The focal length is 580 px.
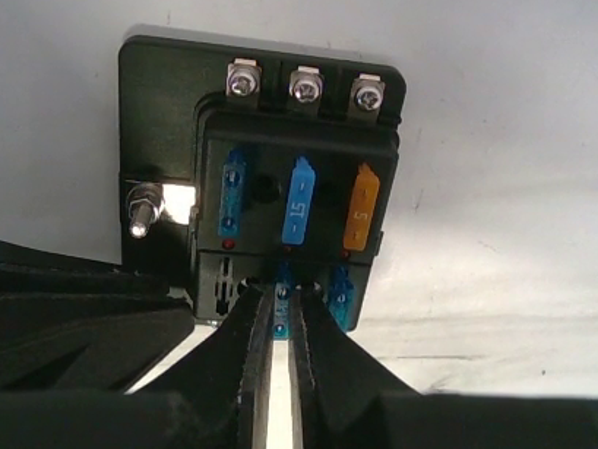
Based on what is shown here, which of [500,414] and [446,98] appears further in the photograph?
[446,98]

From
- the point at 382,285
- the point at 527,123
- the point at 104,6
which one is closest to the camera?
the point at 104,6

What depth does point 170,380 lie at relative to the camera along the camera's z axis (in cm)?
8.3

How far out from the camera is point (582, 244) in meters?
0.171

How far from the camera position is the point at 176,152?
0.466 feet

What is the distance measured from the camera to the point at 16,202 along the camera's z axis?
0.154 m

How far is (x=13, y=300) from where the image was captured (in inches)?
4.00

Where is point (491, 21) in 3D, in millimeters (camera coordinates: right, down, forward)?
(45, -48, 135)

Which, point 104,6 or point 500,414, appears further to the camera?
point 104,6

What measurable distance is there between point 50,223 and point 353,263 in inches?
3.32

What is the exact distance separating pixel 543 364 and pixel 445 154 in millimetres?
92

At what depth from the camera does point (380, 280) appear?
0.174 m

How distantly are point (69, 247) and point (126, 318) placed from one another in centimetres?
4.9

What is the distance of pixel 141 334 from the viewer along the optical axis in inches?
5.22

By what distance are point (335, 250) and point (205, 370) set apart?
0.064 m

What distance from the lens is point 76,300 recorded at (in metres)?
0.115

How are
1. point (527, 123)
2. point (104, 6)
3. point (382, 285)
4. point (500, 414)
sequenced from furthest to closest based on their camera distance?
1. point (382, 285)
2. point (527, 123)
3. point (104, 6)
4. point (500, 414)

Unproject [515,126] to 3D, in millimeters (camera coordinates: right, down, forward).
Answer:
(56, -25, 150)

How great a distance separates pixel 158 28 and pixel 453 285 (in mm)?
112

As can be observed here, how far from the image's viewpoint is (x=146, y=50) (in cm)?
13.0

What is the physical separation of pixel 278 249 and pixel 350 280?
0.021 m

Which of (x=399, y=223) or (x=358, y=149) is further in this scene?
(x=399, y=223)

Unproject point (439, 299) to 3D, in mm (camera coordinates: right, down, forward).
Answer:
(44, 23, 179)
